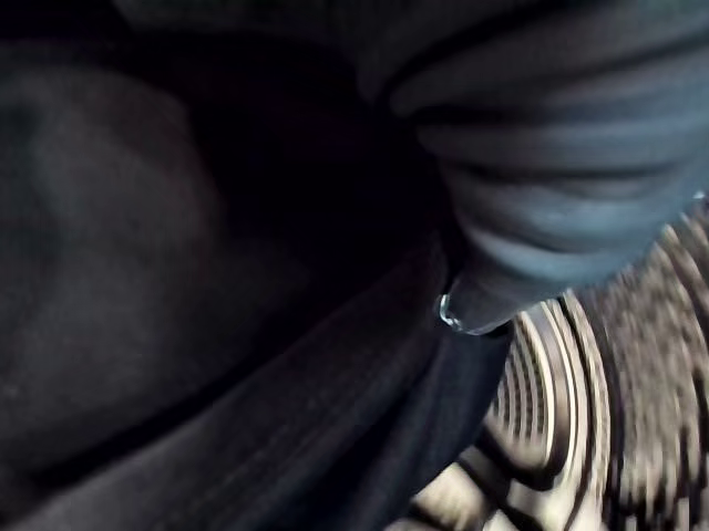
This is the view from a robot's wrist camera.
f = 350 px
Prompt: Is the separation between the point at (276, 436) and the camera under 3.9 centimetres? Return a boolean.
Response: False

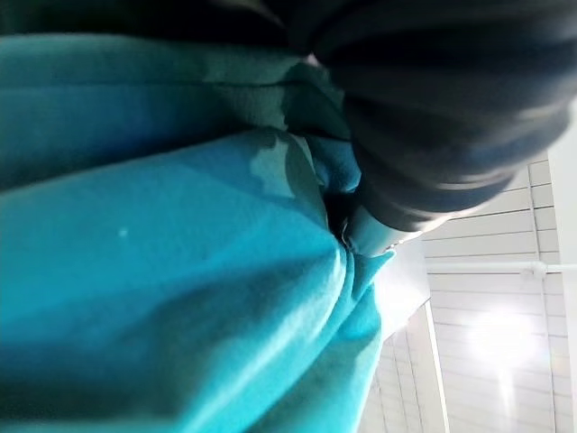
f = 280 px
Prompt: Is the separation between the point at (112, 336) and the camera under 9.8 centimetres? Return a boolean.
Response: True

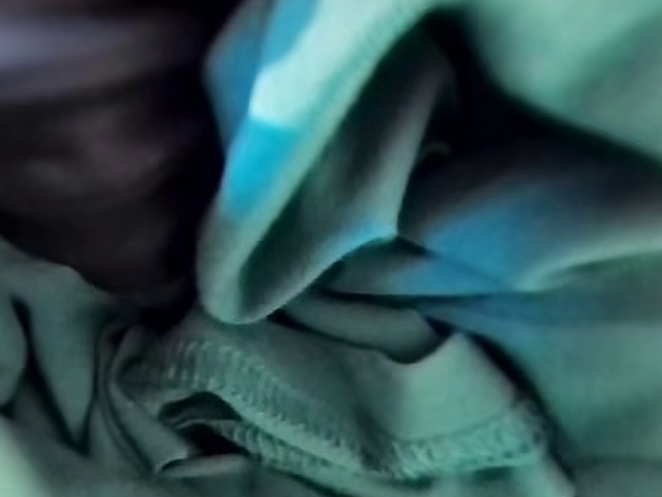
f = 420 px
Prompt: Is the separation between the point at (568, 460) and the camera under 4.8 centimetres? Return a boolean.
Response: False

